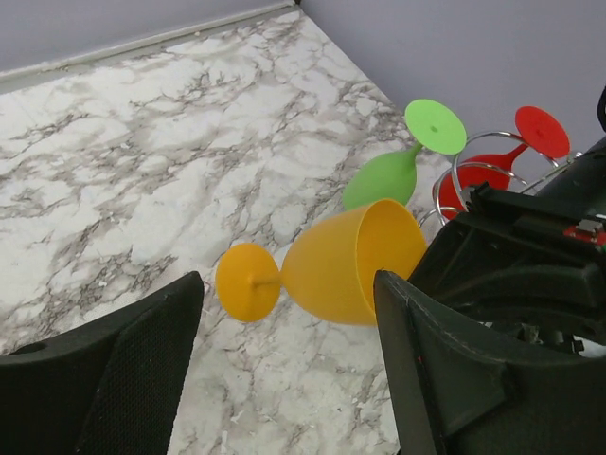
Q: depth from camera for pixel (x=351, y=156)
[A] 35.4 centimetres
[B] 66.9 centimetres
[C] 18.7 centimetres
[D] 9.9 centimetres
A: B
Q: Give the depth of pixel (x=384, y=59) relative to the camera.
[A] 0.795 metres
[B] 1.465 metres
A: A
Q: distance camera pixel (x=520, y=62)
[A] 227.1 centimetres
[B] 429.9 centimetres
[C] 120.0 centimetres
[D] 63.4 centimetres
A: D
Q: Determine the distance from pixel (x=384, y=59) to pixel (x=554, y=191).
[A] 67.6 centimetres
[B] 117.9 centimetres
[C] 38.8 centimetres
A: A
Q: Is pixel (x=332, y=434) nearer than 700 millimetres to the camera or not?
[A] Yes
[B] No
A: A
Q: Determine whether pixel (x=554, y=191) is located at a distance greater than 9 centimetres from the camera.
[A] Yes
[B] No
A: A
